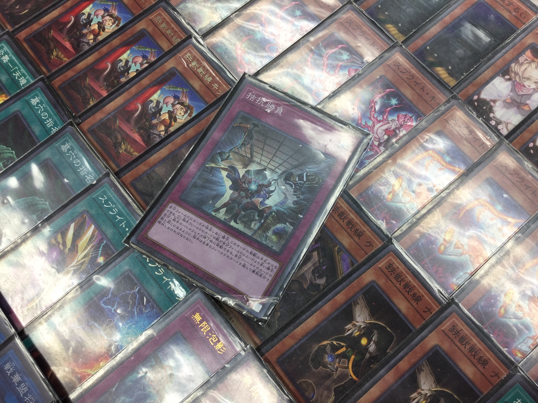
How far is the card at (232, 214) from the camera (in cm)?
19.3
